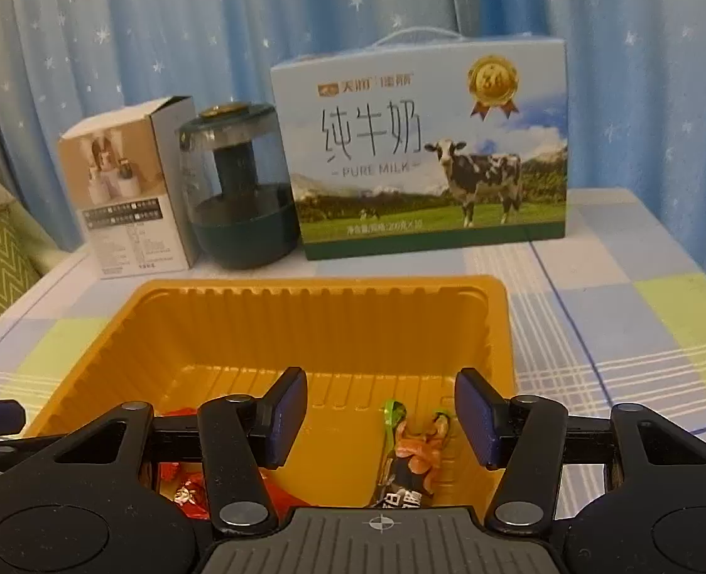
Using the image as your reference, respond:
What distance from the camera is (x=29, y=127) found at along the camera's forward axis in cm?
104.9

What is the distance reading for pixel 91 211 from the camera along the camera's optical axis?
0.49 metres

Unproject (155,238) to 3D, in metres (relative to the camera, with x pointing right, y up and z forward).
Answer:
(-0.224, 0.053, 0.500)

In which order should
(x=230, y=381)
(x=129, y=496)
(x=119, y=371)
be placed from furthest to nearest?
(x=230, y=381), (x=119, y=371), (x=129, y=496)

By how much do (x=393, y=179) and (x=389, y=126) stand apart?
0.05 m

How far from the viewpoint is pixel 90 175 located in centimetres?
46.3

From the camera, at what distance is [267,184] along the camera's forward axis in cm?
48.5

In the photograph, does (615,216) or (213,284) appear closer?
(213,284)

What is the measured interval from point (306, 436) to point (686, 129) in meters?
0.59

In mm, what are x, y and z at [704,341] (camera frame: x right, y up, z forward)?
(266, -45, 284)

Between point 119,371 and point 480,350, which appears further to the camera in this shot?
point 119,371

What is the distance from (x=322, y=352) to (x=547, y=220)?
0.27 m

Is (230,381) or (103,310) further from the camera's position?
(103,310)

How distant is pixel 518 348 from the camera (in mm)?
329

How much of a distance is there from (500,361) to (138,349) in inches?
9.89

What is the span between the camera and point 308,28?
2.161 ft

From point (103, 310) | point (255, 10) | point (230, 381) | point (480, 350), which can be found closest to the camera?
point (480, 350)

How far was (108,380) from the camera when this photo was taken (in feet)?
0.95

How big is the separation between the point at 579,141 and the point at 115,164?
0.58m

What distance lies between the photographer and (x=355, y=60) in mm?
386

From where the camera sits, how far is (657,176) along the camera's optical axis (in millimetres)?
540

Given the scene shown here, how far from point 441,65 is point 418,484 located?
13.30 inches

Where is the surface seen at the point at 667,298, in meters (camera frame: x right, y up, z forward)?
(0.266, -0.013, 0.336)
